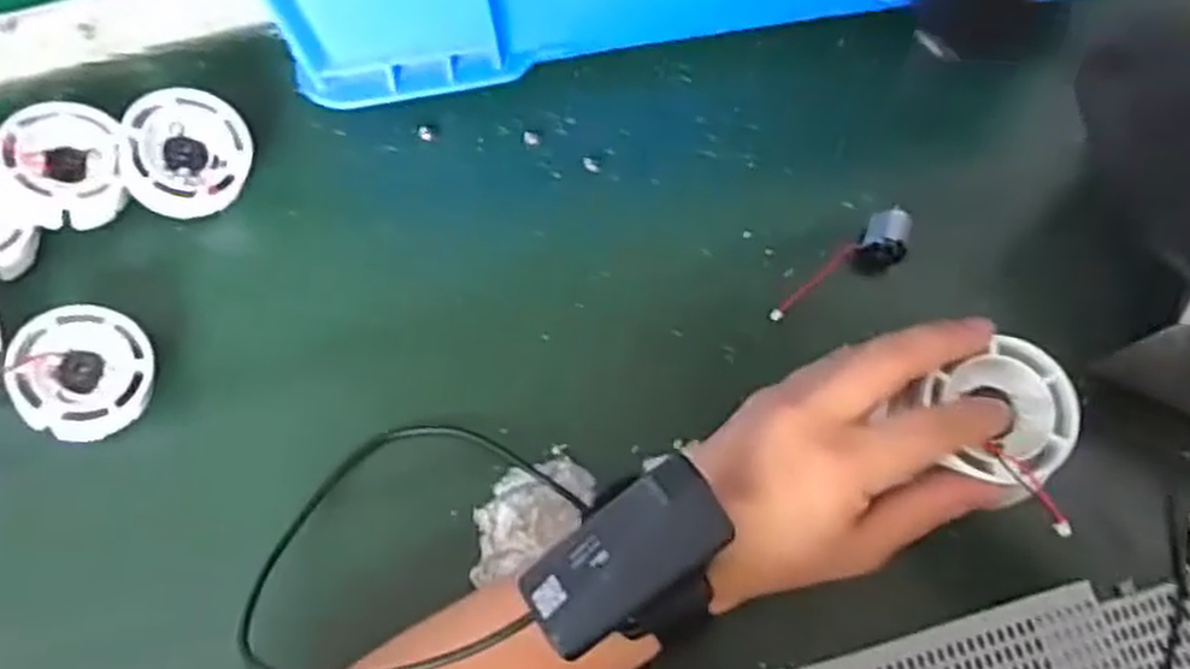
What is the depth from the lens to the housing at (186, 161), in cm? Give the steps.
Edges: (118, 153), (254, 153)
Actual size parallel to the image plane ≈ 6.4 cm
Size in the image = 254 - 118 = 136 px
Focal length ≈ 890 px
Depth = focal length · actual size / size in the image = 890 · 6.4 / 136 = 41.9 cm
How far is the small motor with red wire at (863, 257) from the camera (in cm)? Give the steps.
Edges: (777, 321), (899, 206)
Actual size parallel to the image plane ≈ 7.8 cm
Size in the image = √((899 - 777)² + (321 - 206)²) = 168 px
Depth = focal length · actual size / size in the image = 890 · 7.8 / 168 = 41.3 cm
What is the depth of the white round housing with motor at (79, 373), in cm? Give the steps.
Edges: (2, 373), (156, 373)
Actual size parallel to the image plane ≈ 6.7 cm
Size in the image = 156 - 2 = 154 px
Depth = focal length · actual size / size in the image = 890 · 6.7 / 154 = 38.7 cm
